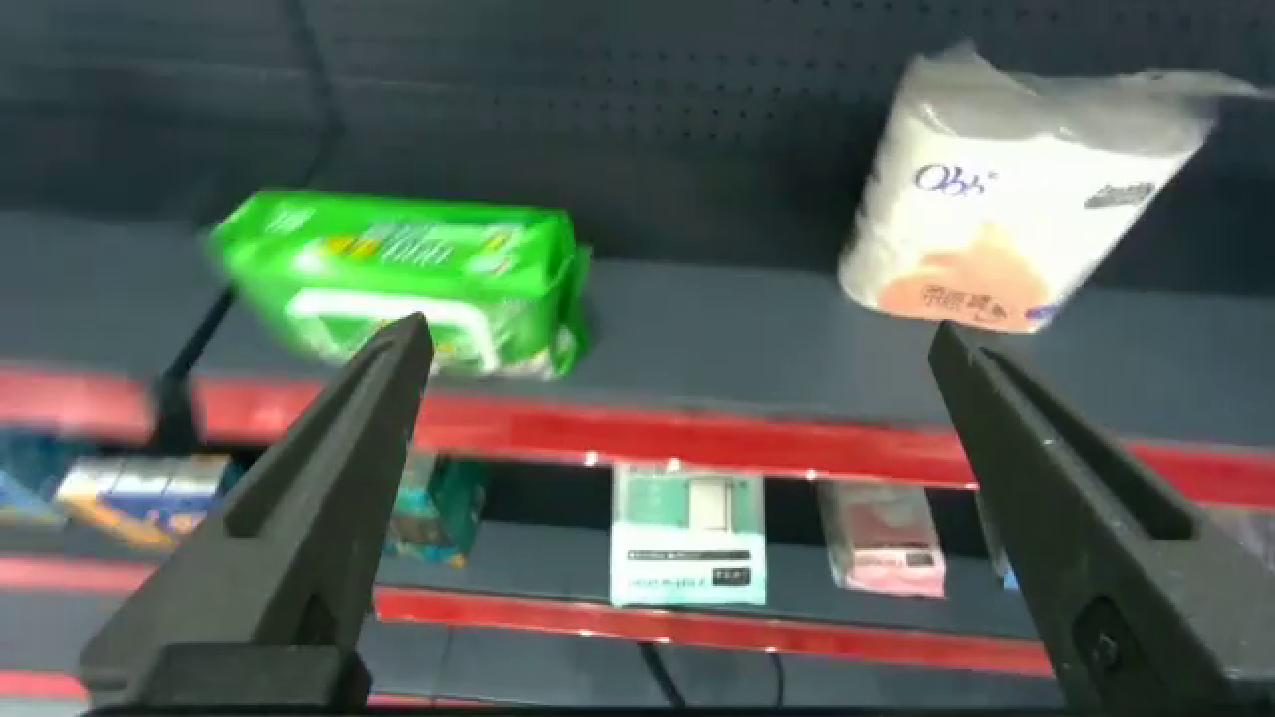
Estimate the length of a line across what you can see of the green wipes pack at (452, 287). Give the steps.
Real size ≈ 21.7 cm
Edges: (223, 272), (581, 296)
Size in the image = √((581 - 223)² + (296 - 272)²) = 359 px
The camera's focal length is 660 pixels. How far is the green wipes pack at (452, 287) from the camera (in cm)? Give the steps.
Distance = focal length · real size / size in the image = 660 · 21.7 / 359 = 39.9 cm
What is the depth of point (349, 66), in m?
0.605
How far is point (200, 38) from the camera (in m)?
0.599
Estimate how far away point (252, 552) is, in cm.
7.5
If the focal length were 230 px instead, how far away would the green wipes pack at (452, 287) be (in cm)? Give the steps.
Distance = focal length · real size / size in the image = 230 · 21.7 / 359 = 13.9 cm
